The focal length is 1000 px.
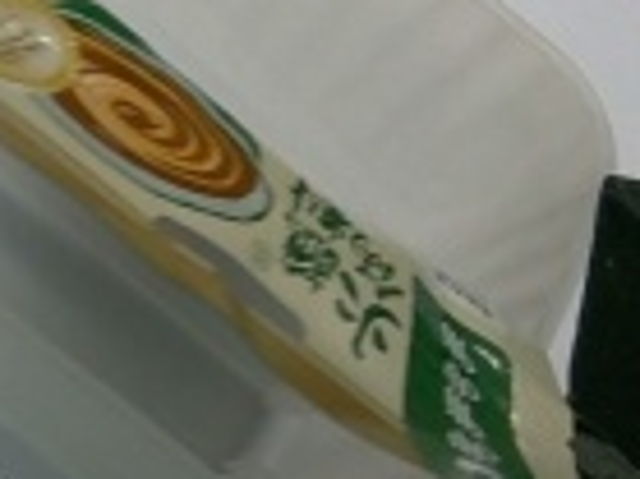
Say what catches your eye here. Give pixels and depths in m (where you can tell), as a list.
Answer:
- clear tub (425,75)
- green-and-cream packet (223,283): 0.129 m

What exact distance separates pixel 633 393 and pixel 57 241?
187 mm

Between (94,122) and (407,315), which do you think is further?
(407,315)

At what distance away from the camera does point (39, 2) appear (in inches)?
5.56

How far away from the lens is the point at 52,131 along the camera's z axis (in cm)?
12.5

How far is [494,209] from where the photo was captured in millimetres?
254

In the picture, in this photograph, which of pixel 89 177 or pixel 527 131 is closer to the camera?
pixel 89 177

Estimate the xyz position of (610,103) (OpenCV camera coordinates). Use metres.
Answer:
(0.096, -0.047, 0.366)

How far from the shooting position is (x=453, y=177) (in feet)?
0.849

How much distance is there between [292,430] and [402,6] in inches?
4.37

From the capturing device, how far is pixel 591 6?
1.242 feet

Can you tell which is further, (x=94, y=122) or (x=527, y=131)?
(x=527, y=131)

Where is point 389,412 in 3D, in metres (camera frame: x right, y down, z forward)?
(0.008, 0.022, 0.134)

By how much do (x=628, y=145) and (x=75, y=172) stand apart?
274 mm

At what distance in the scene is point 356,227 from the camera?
16.1 centimetres

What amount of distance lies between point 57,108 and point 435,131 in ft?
0.459

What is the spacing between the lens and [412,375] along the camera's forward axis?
14.4cm

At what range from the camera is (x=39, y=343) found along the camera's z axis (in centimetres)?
24.7
